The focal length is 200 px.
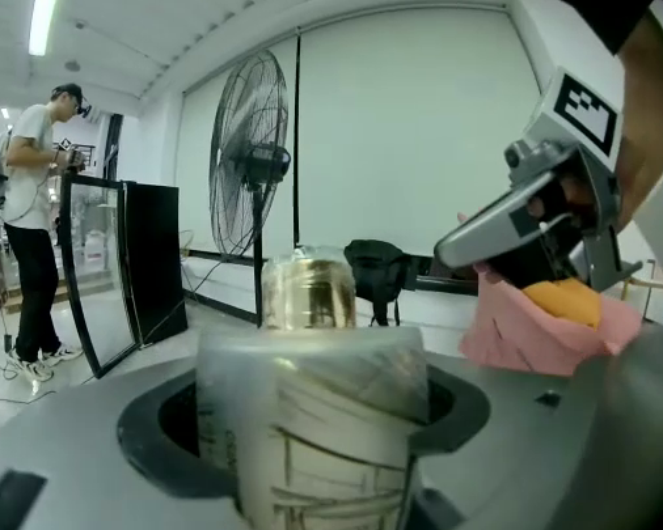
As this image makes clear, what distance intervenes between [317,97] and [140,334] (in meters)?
2.08

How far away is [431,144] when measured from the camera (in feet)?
3.39

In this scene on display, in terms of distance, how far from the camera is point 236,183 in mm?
666

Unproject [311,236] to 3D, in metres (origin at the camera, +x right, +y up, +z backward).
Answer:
(-0.151, 0.216, -1.461)

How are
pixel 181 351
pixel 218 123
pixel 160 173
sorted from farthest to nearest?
pixel 160 173 > pixel 181 351 > pixel 218 123

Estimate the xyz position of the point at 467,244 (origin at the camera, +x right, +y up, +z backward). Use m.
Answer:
(0.100, 0.014, -0.132)

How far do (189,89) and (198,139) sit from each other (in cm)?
89.7

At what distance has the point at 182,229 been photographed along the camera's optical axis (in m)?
1.98

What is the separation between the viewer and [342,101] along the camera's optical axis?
1.14 meters

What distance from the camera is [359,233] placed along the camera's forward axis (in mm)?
1328

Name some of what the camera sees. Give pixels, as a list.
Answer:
- container [313,439]

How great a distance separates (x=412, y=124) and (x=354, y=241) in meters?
0.83

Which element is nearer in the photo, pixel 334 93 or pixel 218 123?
pixel 218 123

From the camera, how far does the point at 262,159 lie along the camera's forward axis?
652 millimetres

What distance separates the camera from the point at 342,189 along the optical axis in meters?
1.30

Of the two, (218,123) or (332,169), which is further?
(332,169)

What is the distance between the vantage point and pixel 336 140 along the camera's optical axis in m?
1.23

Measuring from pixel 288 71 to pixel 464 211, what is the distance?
5.671 feet
